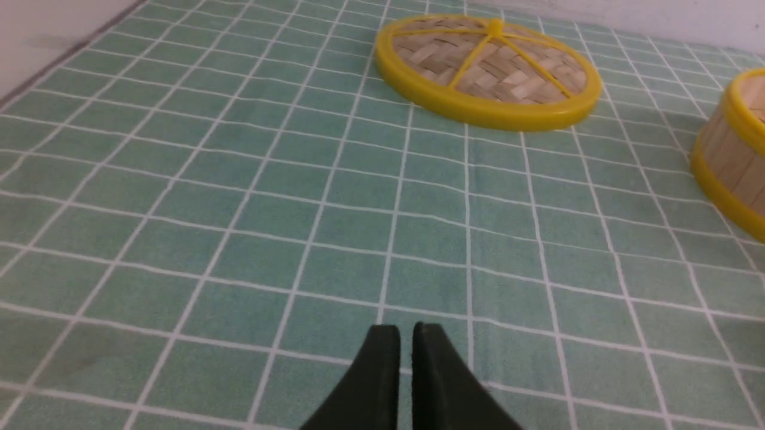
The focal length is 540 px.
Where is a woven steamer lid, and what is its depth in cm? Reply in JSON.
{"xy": [476, 67], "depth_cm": 49.1}
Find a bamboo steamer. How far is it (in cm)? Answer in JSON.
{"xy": [729, 150], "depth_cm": 40.8}
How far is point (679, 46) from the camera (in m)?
0.708
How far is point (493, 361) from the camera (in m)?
0.276
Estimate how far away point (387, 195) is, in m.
0.372
